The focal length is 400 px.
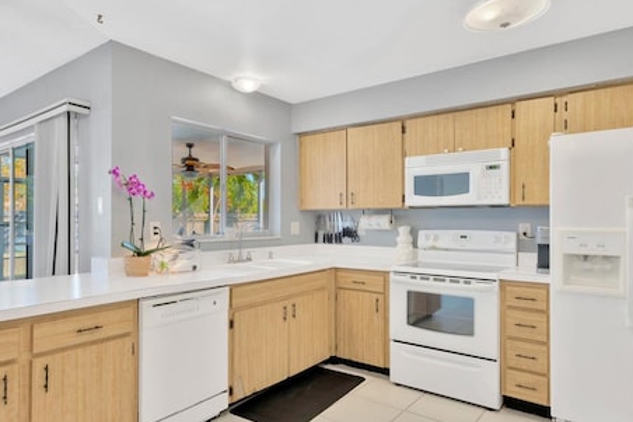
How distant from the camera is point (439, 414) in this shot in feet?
8.64

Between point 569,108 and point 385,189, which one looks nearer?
point 569,108

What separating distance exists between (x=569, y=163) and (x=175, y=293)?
2379mm

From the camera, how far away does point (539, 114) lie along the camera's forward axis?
2.97 m

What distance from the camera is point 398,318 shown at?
3.08m

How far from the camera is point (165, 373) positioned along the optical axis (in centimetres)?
210

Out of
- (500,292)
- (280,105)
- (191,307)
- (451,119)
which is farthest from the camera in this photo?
(280,105)

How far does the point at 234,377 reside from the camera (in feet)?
8.28

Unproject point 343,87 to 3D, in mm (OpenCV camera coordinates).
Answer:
(238, -1125, 3680)

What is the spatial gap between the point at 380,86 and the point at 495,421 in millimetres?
2727

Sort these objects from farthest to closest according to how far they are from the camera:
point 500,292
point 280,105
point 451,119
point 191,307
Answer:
point 280,105 > point 451,119 > point 500,292 > point 191,307

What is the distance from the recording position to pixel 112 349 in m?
1.87

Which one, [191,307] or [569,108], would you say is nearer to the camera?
[191,307]

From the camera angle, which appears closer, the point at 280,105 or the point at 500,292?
the point at 500,292

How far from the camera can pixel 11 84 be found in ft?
11.4

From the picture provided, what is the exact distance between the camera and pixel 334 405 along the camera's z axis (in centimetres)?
271

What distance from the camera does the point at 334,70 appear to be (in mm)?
3249

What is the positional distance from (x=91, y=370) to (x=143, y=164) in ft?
4.71

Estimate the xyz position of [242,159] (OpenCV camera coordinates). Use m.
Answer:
(-0.72, -0.50, 3.80)

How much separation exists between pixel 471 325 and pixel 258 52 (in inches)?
96.0

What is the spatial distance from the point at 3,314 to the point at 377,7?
7.73 feet

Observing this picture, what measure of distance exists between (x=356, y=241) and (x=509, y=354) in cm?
175

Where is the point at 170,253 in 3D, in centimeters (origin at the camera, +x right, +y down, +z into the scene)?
(-100, 29, 262)
